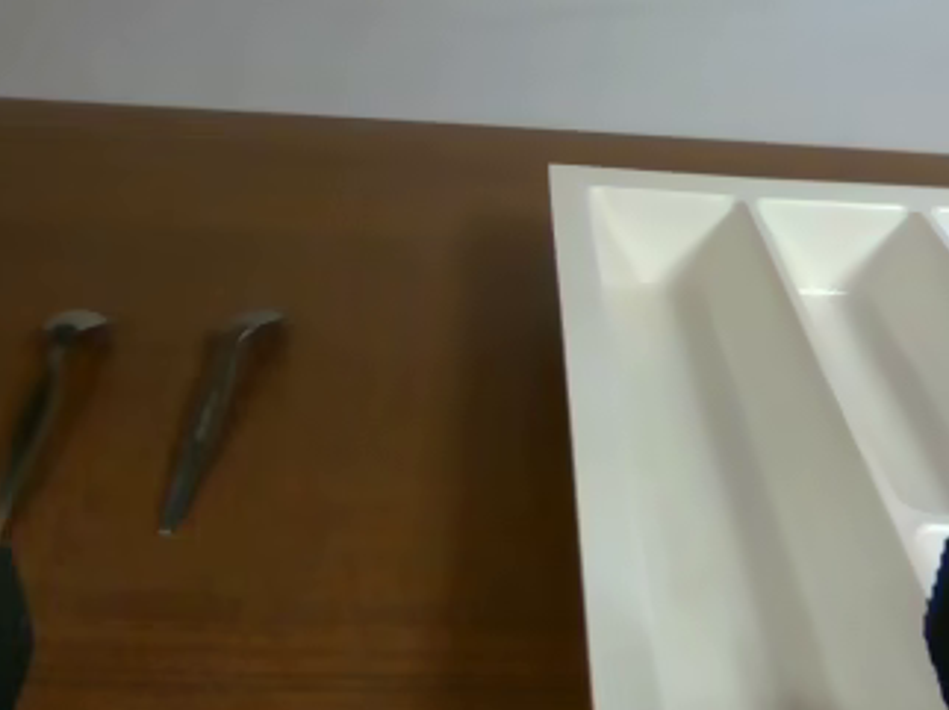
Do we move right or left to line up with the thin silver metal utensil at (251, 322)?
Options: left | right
left
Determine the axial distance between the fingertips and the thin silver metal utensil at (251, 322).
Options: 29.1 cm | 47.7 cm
29.1 cm
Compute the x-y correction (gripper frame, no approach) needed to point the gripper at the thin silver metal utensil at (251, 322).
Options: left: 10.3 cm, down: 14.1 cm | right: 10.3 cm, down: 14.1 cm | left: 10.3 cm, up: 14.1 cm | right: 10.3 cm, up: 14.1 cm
left: 10.3 cm, down: 14.1 cm
